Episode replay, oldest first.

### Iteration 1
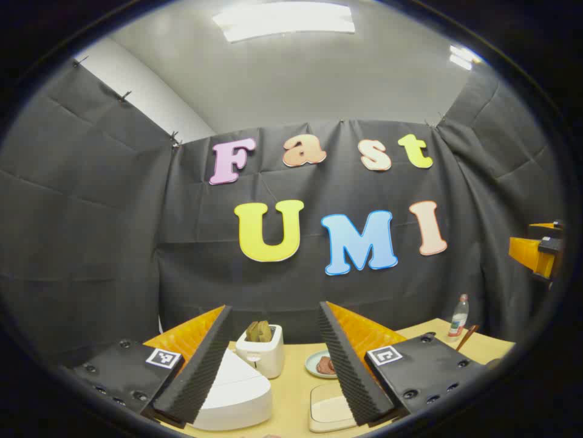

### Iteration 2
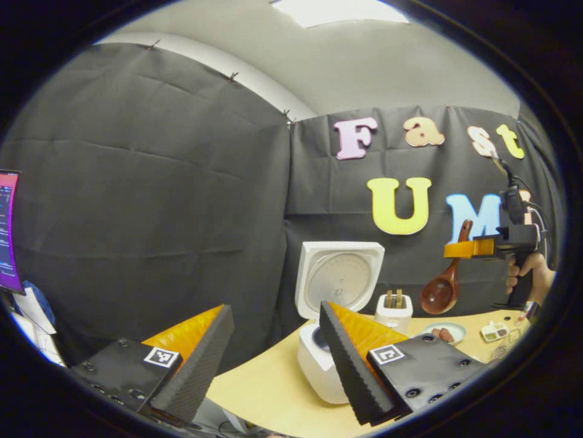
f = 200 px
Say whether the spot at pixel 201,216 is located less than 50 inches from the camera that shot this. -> Yes
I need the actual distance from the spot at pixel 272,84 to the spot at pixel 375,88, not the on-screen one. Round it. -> 62 inches
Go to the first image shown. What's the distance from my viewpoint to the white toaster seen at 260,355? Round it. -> 17 inches
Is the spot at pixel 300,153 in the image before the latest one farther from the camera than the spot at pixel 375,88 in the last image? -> No
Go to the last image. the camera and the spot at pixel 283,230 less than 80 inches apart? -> Yes
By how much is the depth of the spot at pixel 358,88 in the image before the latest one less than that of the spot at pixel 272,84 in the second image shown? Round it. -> 16 inches
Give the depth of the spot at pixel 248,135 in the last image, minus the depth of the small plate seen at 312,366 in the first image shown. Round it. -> 21 inches
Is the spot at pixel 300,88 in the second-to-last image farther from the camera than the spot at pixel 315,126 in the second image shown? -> Yes
